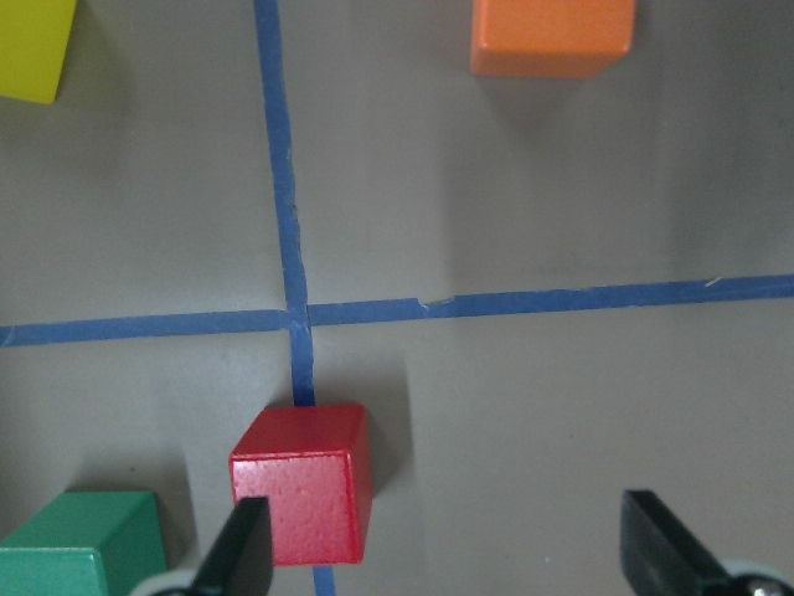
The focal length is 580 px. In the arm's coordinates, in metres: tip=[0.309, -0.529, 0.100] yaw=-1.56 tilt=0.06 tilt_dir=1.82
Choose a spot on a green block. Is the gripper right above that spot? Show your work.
Green block: pixel (92, 543)
Where the gripper would land: (439, 395)
Gap right in the image ≈ -0.146 m
Gap up in the image ≈ -0.051 m
Image right, in the arm's axes = (cos(yaw), sin(yaw)) = (cos(-1.56), sin(-1.56)) = (0.011, -1.000)
Image up, in the arm's axes = (-sin(yaw), cos(yaw)) = (1.000, 0.011)
Move = gap right * image right + gap up * image up = -0.146 * (0.011, -1.000) + (-0.051) * (1.000, 0.011) = (-0.053, 0.145) m
Goal = tip + move = (0.309, -0.529) + (-0.053, 0.145) = (0.256, -0.384) m
Distance to move = sqrt((-0.053)^2 + 0.145^2) = 0.154 m
Lined up (within 0.02 m)? 0.154 >= 0.02, so no
